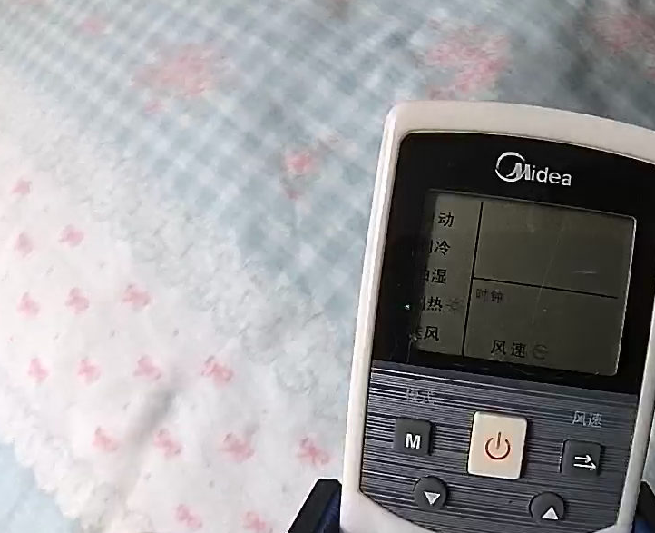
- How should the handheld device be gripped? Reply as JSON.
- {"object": "remote control", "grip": "hold it by its side edges", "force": "gentle", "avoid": "pressing the buttons or the screen"}
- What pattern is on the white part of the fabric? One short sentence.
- It has a pattern of small pink bow-like shapes.
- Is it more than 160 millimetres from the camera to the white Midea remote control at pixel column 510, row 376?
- no
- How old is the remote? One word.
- Unknown
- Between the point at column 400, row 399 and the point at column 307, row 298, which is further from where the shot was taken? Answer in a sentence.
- Looking at the point at column 307, row 298 and the point at column 400, row 399, the one further back is the point at column 307, row 298.
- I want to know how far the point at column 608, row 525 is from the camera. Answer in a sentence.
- The distance between the camera and the point at column 608, row 525 comes out to 86 millimetres.
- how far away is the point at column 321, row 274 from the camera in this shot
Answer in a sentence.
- The point at column 321, row 274 appears at a camera distance of 272 millimetres.
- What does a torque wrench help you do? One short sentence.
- It helps you tighten a bolt or nut to a set torque.
